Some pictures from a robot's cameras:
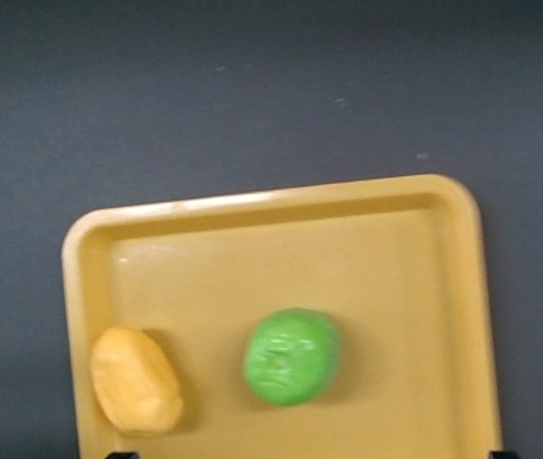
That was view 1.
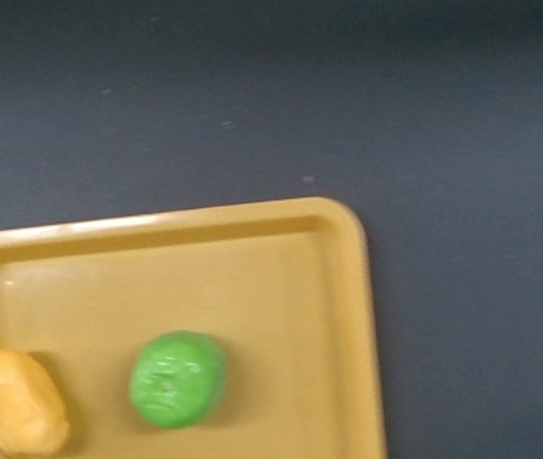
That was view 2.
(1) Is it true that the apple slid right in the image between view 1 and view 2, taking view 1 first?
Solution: no
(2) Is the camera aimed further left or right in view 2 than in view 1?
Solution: right
